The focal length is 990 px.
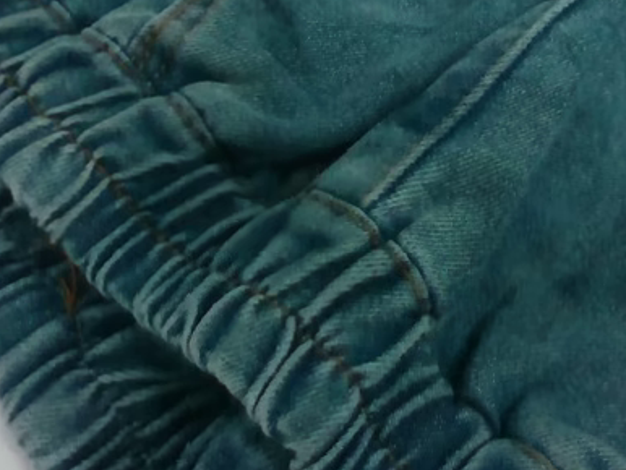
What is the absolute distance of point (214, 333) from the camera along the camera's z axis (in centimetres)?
18.6

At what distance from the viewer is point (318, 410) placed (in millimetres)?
180

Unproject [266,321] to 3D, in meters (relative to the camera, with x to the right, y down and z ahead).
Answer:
(-0.009, 0.016, 0.185)

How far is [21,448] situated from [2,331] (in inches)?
0.91

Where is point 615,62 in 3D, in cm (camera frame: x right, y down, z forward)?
(6.9, -4.0, 22.9)

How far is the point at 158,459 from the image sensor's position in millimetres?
188

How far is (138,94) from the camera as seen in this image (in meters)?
0.211

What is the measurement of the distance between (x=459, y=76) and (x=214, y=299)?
0.077m

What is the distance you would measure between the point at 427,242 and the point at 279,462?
5.3cm

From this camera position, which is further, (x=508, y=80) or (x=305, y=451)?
(x=508, y=80)

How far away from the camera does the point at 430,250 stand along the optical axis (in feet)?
0.653

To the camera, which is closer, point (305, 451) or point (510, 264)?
point (305, 451)

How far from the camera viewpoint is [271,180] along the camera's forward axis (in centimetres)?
21.4

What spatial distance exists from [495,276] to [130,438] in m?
0.084

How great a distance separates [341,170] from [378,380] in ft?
0.160

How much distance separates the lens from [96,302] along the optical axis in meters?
0.199

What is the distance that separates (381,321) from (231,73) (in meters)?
0.068

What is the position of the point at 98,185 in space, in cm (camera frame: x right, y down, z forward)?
(-4.3, -1.0, 19.6)

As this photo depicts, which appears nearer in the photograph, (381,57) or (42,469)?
(42,469)

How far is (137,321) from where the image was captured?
0.638 feet

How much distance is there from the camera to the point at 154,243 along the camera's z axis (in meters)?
0.196
